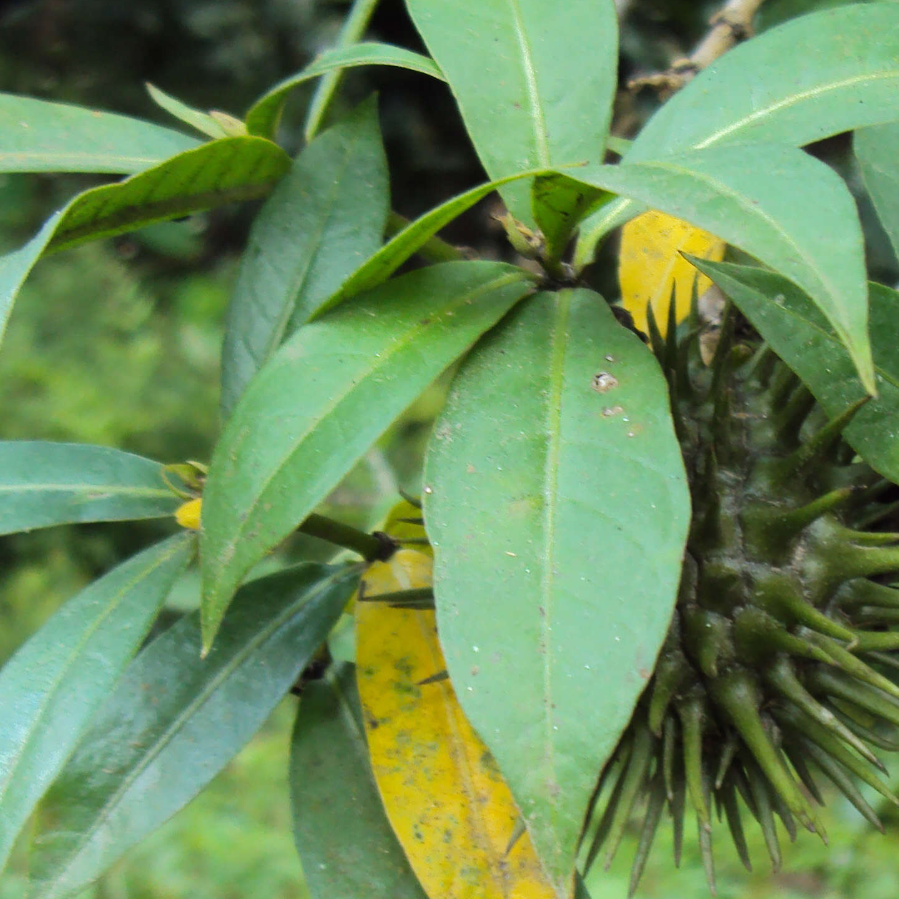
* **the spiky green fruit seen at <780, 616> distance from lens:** 36.6 cm.
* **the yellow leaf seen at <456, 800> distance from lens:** 38.2 cm.
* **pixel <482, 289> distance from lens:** 36.2 cm.
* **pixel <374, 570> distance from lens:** 40.4 cm.
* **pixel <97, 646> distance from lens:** 38.1 cm.
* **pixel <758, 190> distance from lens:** 31.3 cm.
